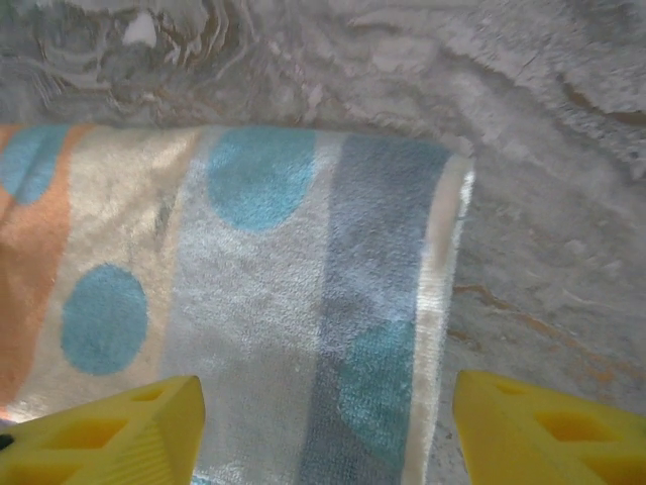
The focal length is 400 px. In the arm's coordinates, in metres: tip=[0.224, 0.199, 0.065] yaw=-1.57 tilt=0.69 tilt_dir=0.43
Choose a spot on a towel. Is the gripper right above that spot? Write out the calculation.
Towel: pixel (261, 283)
Spot straight below the gripper: (361, 372)
Offset right in the picture: about -0.035 m
Offset up in the picture: about 0.030 m
Picture right, in the arm's axes = (cos(yaw), sin(yaw)) = (cos(-1.57), sin(-1.57)) = (0.001, -1.000)
Picture up, in the arm's axes = (-sin(yaw), cos(yaw)) = (1.000, 0.001)
Move = offset right * picture right + offset up * picture up = -0.035 * (0.001, -1.000) + 0.030 * (1.000, 0.001) = (0.030, 0.035) m
Target = tip + move = (0.224, 0.199) + (0.030, 0.035) = (0.254, 0.234) m
Distance to move = sqrt(0.030^2 + 0.035^2) = 0.046 m
Lined up (within 0.02 m)? 0.046 >= 0.02, so no
